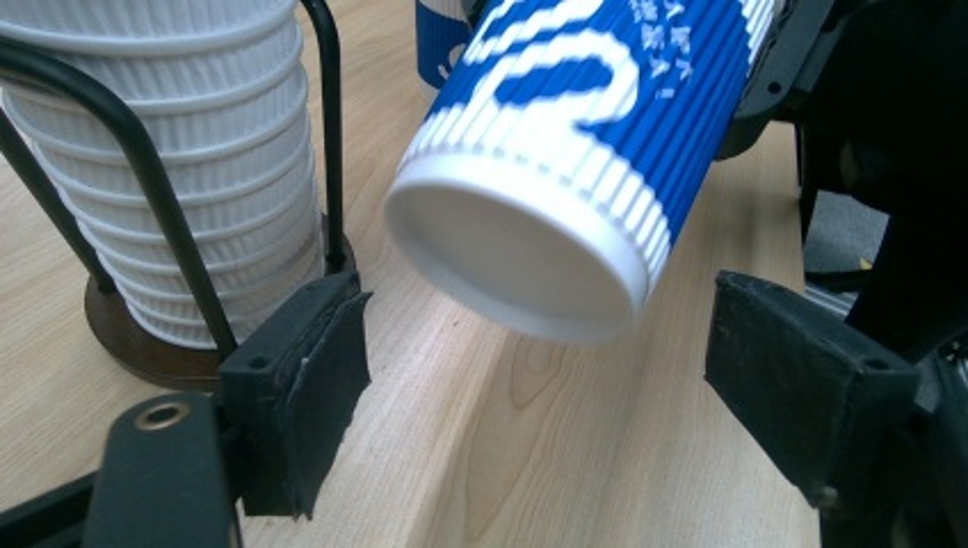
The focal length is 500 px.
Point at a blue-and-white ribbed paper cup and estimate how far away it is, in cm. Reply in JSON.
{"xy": [560, 156], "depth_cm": 8.1}
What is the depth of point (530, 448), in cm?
20.1
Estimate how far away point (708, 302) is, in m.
0.275
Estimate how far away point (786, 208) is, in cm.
35.1
